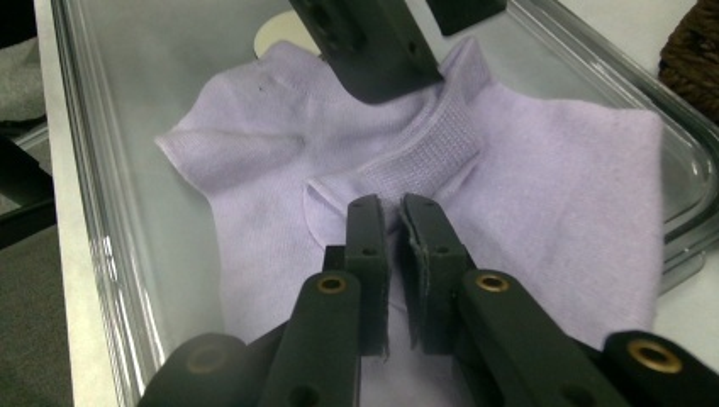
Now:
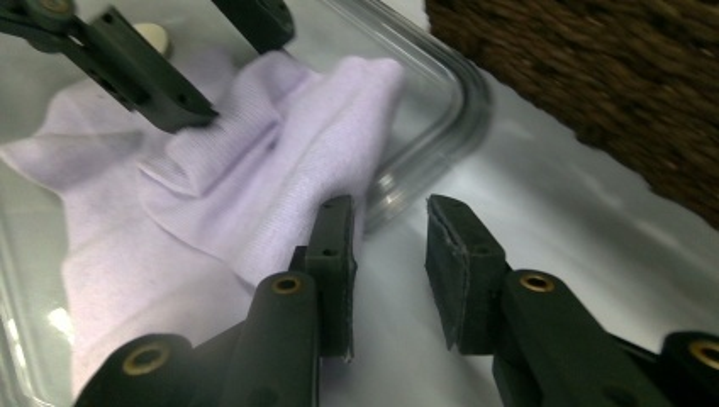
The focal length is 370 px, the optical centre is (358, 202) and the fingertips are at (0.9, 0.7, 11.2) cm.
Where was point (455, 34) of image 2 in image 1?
[708, 94]
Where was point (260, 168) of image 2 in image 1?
[451, 209]
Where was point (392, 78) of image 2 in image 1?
[659, 138]
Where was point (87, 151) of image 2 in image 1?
[249, 155]
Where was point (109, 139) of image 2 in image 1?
[271, 144]
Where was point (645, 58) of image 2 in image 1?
out of view
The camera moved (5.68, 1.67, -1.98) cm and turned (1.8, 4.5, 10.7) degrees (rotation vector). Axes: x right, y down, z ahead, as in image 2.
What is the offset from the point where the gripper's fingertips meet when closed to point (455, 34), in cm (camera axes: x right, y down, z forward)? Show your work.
Match in image 1: (708, 94)
Lens distortion: small
With the camera's turn undone = (708, 94) rotated by (-1.8, -4.5, -10.7) degrees = (631, 57)
Disparity in x = 631 - 455 = 176 px
Pixels from centre = 631 - 358 = 273 px
Depth = (focal length · move right - pixels from centre · move ahead) / disparity = (370 · 5.68 - 273 · (-1.98)) / 176 = (2101.6 - (-540.54)) / 176 = 2642.14 / 176 = 15.0 cm
Right of the camera = (x - centre x) · depth / focal length = (455 - 358) · 15.0 / 370 = 3.9 cm
Down from the camera = (y - centre y) · depth / focal length = (34 - 202) · 15.0 / 370 = -6.8 cm
From the fingertips = (right, down, depth) - fingertips = (3.9, -6.8, 15.0) - (0.9, 0.7, 11.2) = (3.0, -7.5, 3.8) cm
Between the fingers? no
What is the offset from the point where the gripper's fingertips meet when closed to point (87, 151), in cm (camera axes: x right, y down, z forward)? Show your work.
Match in image 1: (249, 155)
Lens distortion: small
With the camera's turn undone = (249, 155) rotated by (-1.8, -4.5, -10.7) degrees = (211, 190)
Disparity in x = 211 - 87 = 124 px
Pixels from centre = 211 - 358 = -147 px
Depth = (focal length · move right - pixels from centre · move ahead) / disparity = (370 · 5.68 - (-147) · (-1.98)) / 124 = (2101.6 - 291.06) / 124 = 1810.54 / 124 = 14.6 cm
Right of the camera = (x - centre x) · depth / focal length = (87 - 358) · 14.6 / 370 = -10.7 cm
Down from the camera = (y - centre y) · depth / focal length = (151 - 202) · 14.6 / 370 = -2.0 cm
From the fingertips = (right, down, depth) - fingertips = (-10.7, -2.0, 14.6) - (0.9, 0.7, 11.2) = (-11.6, -2.7, 3.4) cm
Between the fingers? no
